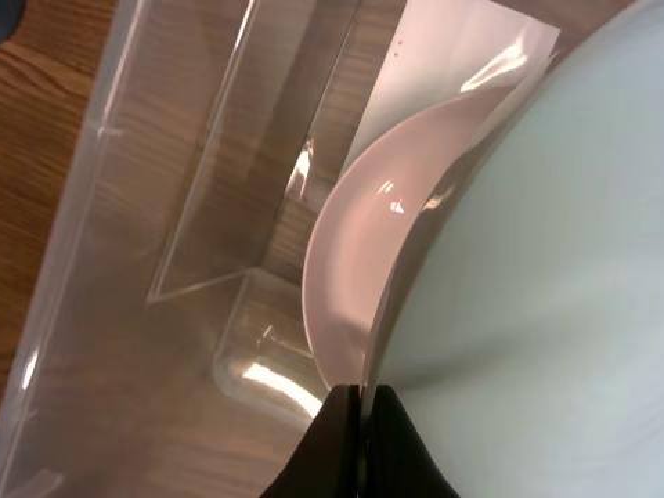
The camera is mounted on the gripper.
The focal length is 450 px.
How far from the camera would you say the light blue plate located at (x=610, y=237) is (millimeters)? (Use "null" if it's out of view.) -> 131
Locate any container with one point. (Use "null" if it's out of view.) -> (x=100, y=220)
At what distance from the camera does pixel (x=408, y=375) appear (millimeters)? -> 109
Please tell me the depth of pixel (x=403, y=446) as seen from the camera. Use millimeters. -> 66
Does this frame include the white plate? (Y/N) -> Y
